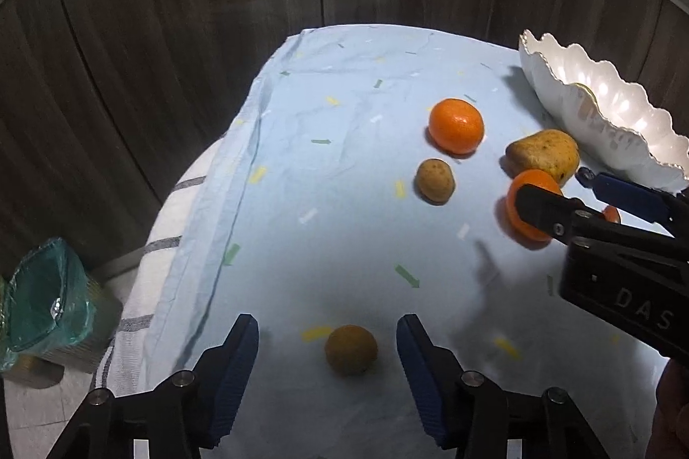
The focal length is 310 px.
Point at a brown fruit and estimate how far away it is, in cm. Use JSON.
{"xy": [350, 349], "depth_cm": 12.2}
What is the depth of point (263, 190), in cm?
19.4
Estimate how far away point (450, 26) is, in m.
0.508
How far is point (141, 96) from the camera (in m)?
0.392
